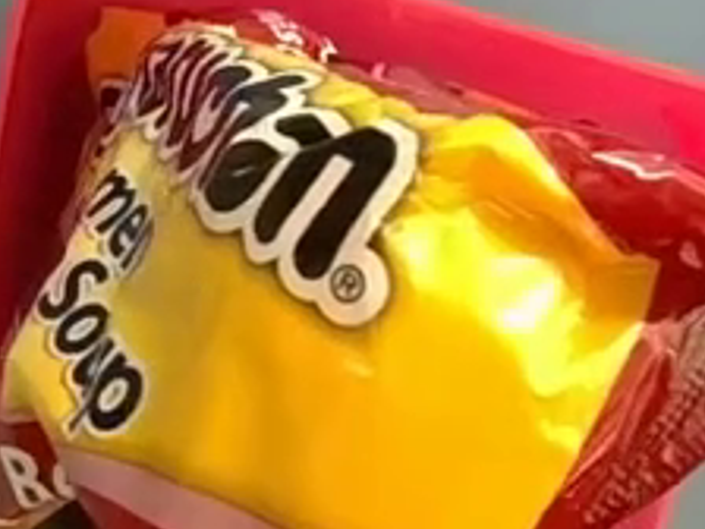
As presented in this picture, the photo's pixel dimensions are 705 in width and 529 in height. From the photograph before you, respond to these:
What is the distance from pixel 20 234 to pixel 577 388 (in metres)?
0.10

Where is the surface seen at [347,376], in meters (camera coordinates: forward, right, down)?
(0.074, -0.001, 0.008)

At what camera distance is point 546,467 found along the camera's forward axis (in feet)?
0.24

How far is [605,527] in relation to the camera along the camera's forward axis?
79 millimetres

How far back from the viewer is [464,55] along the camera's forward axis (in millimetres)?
168

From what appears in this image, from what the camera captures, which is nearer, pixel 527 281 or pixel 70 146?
pixel 527 281

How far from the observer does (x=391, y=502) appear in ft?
0.24

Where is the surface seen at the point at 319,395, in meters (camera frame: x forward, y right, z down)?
(0.075, -0.003, 0.010)

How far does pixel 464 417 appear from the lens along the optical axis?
0.07 m

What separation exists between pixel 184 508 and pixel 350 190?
0.090 ft

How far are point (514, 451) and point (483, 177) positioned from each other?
0.064 feet

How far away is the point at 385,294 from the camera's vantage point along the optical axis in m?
0.07

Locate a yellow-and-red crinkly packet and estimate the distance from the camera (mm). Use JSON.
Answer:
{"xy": [319, 344], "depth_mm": 75}

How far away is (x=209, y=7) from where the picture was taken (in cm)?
15.5

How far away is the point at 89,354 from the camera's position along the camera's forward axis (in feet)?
0.30

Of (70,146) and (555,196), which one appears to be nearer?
(555,196)
